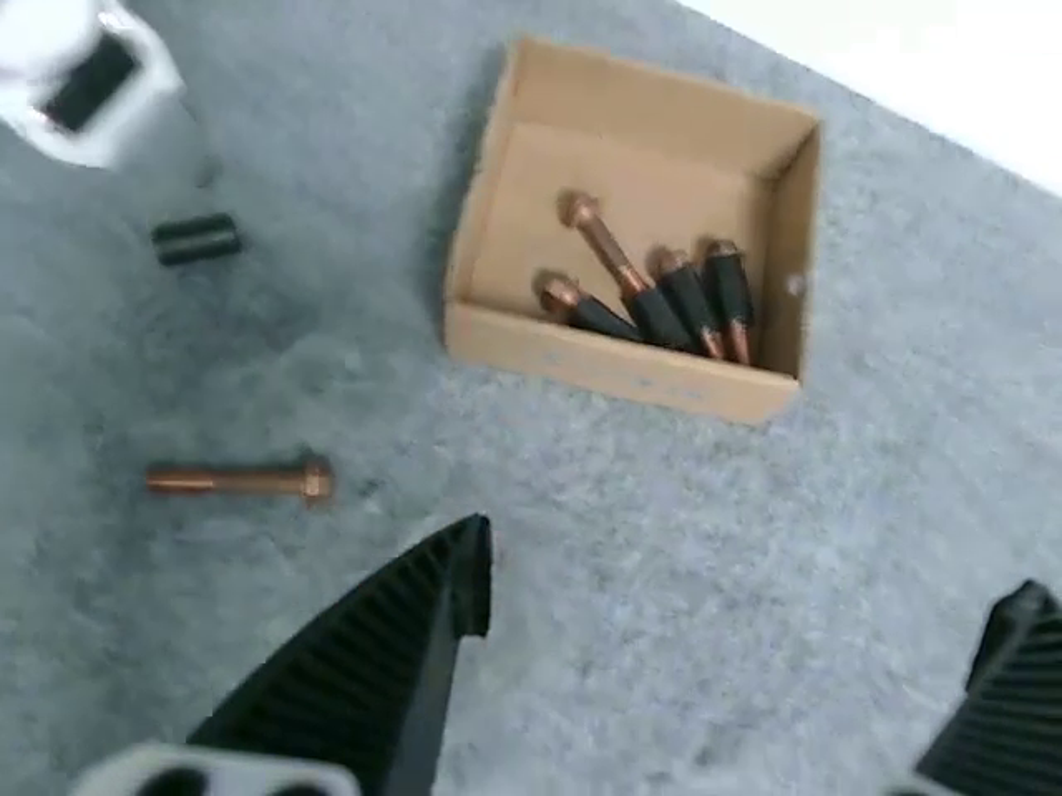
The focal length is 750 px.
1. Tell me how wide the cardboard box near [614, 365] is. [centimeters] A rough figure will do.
16 cm
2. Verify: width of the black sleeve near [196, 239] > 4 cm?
No
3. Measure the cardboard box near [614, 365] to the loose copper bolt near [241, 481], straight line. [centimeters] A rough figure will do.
16 cm
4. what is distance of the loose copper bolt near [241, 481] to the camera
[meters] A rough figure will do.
0.31 m
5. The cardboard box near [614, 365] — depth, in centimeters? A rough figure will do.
32 cm
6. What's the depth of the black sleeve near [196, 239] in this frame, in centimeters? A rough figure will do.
33 cm
